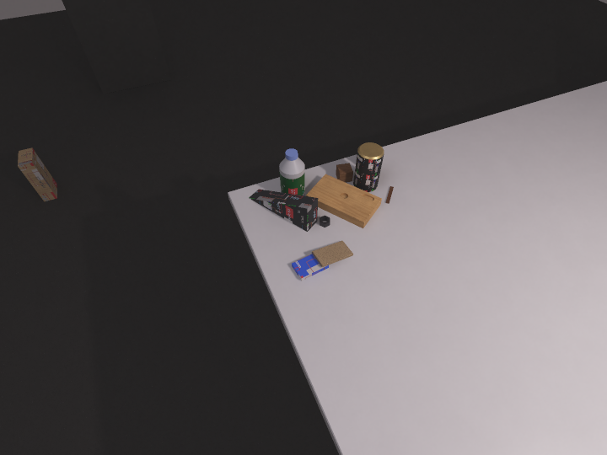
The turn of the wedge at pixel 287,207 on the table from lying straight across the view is 37 deg.
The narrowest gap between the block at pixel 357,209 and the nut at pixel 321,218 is 2.4cm.
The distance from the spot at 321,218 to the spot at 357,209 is 9.4cm.
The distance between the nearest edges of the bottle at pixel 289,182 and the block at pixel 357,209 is 1.3cm.
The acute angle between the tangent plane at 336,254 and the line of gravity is 80 deg.
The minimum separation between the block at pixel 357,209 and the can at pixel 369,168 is 1.1cm.
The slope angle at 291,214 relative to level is 90 deg.
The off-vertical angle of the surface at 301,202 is 66 deg.
